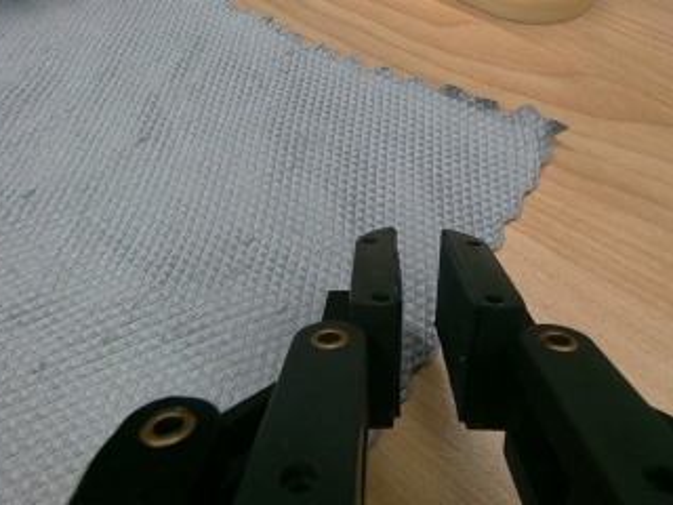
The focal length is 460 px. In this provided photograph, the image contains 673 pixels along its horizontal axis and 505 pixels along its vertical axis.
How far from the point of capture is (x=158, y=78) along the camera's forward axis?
17.8 cm

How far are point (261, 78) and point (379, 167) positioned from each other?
0.06 m

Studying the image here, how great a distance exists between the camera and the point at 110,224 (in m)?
0.14

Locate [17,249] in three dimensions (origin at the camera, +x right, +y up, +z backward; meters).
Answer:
(-0.092, 0.001, -0.142)

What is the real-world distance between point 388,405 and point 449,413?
1.66 inches

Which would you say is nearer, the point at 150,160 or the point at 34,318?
the point at 34,318

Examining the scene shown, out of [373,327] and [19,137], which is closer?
[373,327]

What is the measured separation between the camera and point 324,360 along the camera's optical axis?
66mm

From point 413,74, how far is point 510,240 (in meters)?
0.08

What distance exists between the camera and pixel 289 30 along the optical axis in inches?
7.50

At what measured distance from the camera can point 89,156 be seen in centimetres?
16.0

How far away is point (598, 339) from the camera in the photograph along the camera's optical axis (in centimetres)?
11.5

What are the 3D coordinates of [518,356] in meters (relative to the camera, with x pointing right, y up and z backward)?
(0.027, -0.015, -0.066)

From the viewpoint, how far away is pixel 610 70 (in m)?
0.17

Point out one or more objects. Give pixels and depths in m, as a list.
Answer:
- cloth (146,158): 0.158 m

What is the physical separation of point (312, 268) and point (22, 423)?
3.10 inches

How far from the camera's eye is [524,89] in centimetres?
16.6
